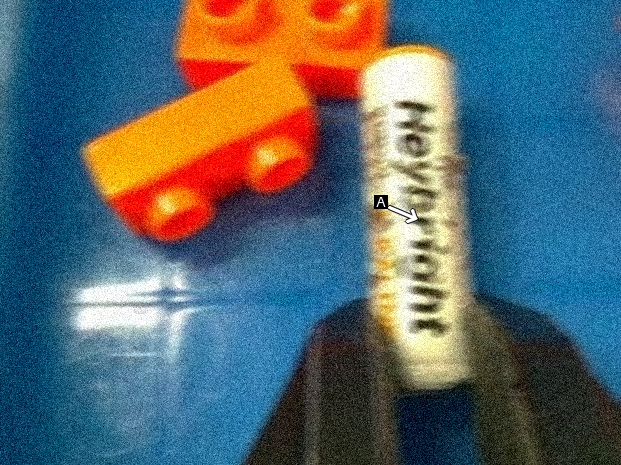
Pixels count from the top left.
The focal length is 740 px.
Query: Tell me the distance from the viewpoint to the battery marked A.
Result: Around 10.0 cm
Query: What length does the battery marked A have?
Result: Around 4.9 cm
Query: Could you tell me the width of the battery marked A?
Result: Around 1.4 cm
